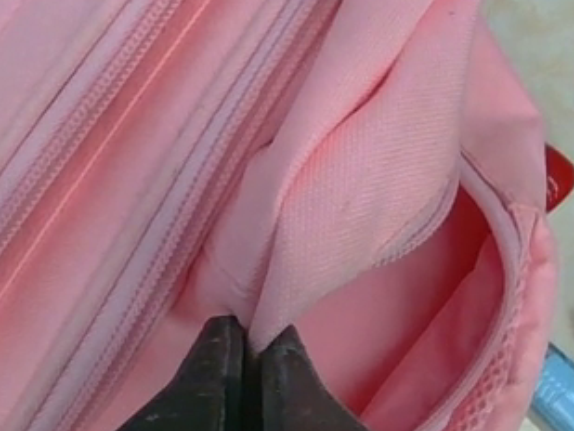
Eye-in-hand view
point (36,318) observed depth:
6.4 in
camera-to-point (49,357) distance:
6.3 in
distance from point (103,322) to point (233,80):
2.1 in
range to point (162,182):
6.2 in
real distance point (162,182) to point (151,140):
0.5 in
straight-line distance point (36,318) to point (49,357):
0.4 in
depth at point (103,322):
6.2 in
